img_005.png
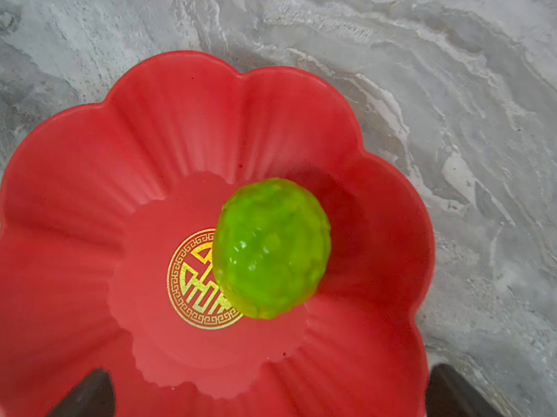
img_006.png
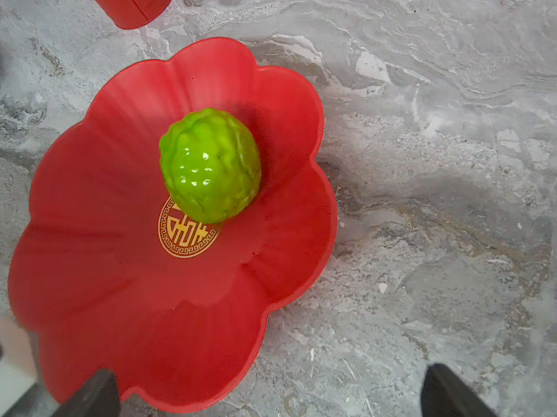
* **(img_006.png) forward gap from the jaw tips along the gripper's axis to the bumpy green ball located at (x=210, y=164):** 150 millimetres
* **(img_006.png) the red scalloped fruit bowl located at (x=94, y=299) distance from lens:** 279 millimetres
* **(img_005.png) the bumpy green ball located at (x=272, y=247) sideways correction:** right by 5 millimetres
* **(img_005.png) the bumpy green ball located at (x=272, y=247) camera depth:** 179 millimetres
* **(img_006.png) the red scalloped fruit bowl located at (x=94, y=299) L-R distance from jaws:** left by 126 millimetres
